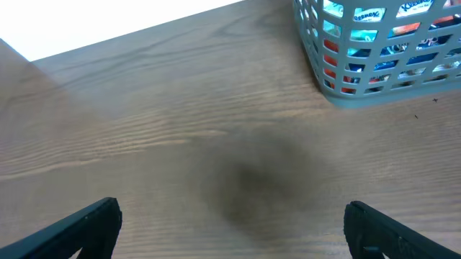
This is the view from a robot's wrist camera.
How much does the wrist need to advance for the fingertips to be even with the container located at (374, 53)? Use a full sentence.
Along where the gripper points, the separation between its tips and the container located at (374, 53) is 16.6 cm.
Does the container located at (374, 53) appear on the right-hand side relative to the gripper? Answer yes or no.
yes
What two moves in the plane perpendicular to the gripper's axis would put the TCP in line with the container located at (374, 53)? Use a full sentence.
The alignment correction needed for the container located at (374, 53) in the gripper's own frame is 14.0 cm to the right and 3.9 cm up.
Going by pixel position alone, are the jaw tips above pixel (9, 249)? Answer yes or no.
Yes.
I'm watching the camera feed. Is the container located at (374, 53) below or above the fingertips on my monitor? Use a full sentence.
The container located at (374, 53) appears above the fingertips in the photo.
